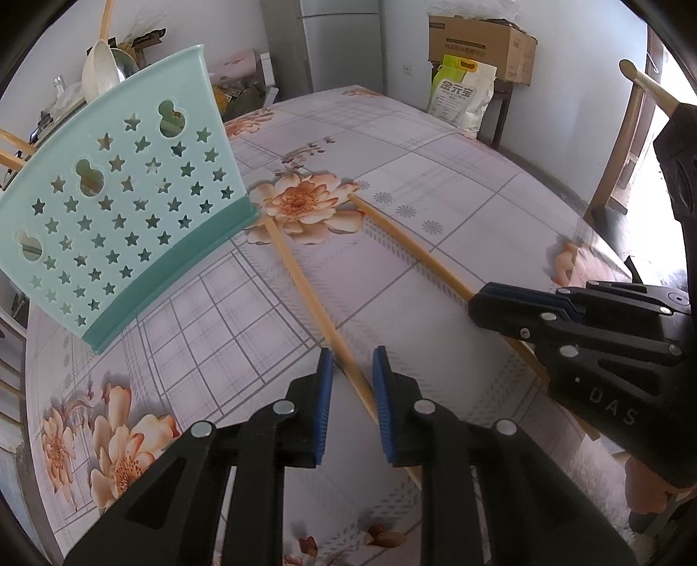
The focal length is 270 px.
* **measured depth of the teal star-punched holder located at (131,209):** 0.121 meters
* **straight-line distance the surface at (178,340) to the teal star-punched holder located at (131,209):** 0.090 meters
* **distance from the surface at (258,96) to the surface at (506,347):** 2.102 meters
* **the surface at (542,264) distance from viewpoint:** 0.155 meters
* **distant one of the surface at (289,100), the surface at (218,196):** The surface at (289,100)
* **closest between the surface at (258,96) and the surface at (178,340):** The surface at (178,340)
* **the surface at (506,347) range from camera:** 0.125 meters
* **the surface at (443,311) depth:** 0.142 meters
